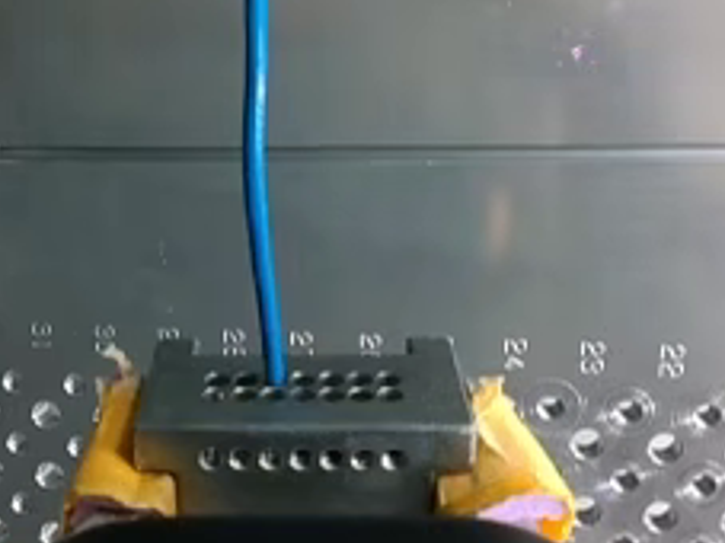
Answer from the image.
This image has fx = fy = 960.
Now find how far the spot at pixel <713, 167> is from the spot at pixel <391, 273>. Answer in centimeters. Tell me briefly. Around 8.6 centimeters, point to point.
Estimate the distance that separates the spot at pixel <419, 129> and the spot at pixel <659, 87>. Answer in centimeters. Tell me briefly. It comes to 6.0 centimeters.
Straight-line distance, the spot at pixel <119, 362> to the spot at pixel <94, 119>? Answer in centimeters. Tell me briefly. 7.1 centimeters or so.
depth from camera for the spot at pixel <713, 167>
Answer in centimeters. Tell me briefly. About 25.2 centimeters from the camera.
How far from the camera would you say the spot at pixel <391, 273> is? Answer in centimeters. Tell me briefly. I'd estimate 26.8 centimeters.
What's the distance from my viewpoint to the spot at pixel <94, 119>? Answer in centimeters. Tell me briefly. Estimated at 26.8 centimeters.
